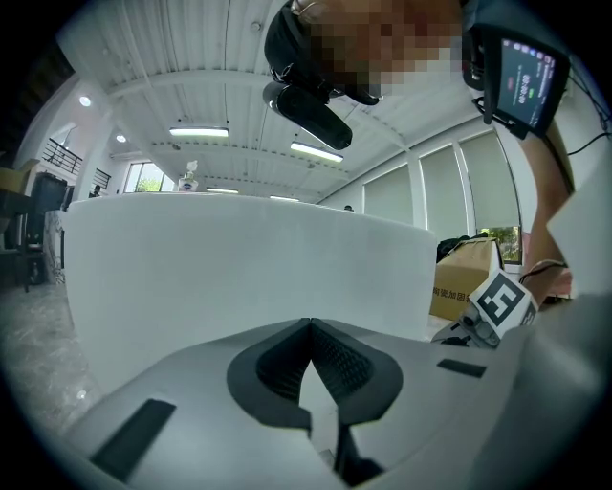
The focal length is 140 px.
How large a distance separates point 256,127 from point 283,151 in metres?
0.895

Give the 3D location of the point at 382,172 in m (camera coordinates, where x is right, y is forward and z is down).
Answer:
(1.820, 3.138, -1.835)

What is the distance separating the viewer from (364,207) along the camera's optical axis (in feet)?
12.481

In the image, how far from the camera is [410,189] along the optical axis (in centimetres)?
254.3

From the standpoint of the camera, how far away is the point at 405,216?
2.690 m

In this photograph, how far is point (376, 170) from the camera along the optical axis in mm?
3303

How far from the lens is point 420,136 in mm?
1876

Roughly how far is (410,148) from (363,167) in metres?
1.262

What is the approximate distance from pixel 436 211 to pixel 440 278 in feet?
6.597

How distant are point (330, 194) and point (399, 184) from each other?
264.8 centimetres

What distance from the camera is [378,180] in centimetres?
332.8

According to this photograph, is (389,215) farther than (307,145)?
Yes

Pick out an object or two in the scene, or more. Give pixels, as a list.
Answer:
- brown cardboard box (464, 282)

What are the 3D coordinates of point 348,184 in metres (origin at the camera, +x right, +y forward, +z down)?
(1.265, 4.284, -1.978)

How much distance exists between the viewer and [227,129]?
1.900 meters

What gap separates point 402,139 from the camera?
2172mm

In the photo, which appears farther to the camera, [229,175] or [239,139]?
[229,175]

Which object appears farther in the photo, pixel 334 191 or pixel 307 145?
pixel 334 191
